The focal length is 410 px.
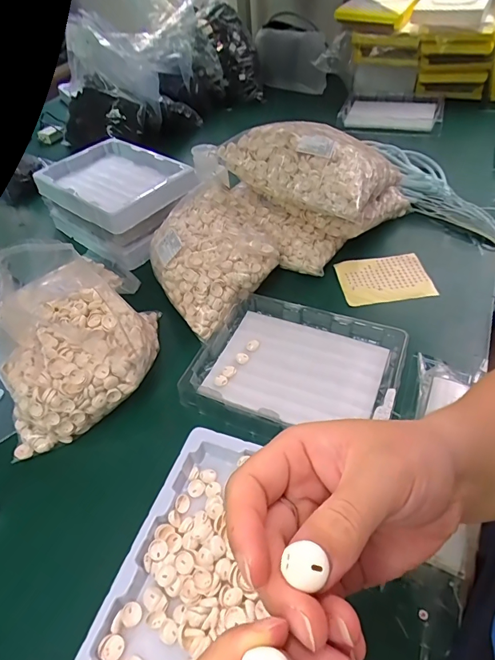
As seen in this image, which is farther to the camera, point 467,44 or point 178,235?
point 467,44

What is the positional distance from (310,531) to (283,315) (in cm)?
39.6

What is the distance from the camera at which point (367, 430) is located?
0.185 m

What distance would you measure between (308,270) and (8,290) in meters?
0.384

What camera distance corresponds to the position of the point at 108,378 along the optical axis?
426 mm

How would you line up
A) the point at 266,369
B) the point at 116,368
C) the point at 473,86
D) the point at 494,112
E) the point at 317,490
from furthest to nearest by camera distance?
the point at 473,86
the point at 494,112
the point at 266,369
the point at 116,368
the point at 317,490

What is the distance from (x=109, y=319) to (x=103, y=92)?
74.9 centimetres

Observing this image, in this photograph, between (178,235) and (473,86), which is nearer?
(178,235)

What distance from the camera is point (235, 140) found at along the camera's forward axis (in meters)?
0.628

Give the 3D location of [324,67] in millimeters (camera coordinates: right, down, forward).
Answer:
(220, -752, 1168)

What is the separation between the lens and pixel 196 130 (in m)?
1.055

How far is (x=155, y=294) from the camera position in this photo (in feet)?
1.902

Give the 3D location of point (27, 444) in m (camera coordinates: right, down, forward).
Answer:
(-0.237, 0.123, 0.440)

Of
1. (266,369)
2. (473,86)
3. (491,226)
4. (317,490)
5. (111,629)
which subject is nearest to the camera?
(317,490)

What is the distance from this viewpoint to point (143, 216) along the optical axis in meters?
0.627

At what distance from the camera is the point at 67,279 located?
59.2cm

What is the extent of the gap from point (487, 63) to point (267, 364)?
101.3 centimetres

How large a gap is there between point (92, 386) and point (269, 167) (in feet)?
1.272

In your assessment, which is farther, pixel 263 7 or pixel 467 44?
pixel 263 7

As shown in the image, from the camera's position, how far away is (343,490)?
158 mm

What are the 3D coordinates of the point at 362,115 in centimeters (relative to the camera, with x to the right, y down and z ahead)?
(26.9, -50.3, 95.9)

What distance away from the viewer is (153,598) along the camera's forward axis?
32.2 centimetres

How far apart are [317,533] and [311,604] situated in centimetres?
2.2
